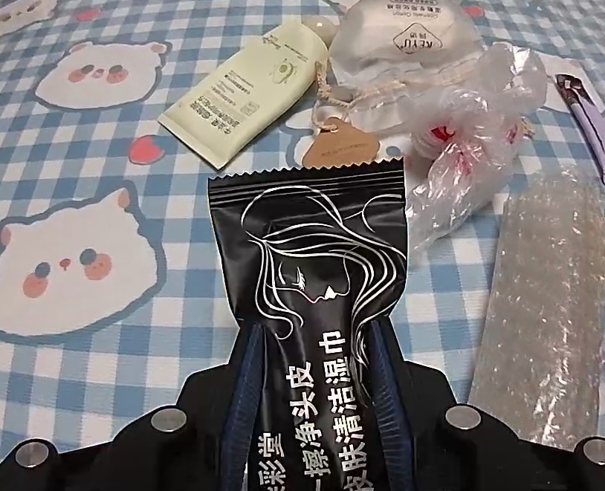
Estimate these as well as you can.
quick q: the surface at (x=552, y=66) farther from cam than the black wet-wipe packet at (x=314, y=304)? yes
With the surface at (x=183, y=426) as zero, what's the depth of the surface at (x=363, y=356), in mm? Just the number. 47
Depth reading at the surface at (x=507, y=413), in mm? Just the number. 151
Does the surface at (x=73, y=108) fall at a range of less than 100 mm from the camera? no
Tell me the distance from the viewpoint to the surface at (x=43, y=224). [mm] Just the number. 229
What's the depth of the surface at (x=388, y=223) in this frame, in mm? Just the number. 135
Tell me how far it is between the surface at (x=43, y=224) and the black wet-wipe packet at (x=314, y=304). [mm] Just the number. 181
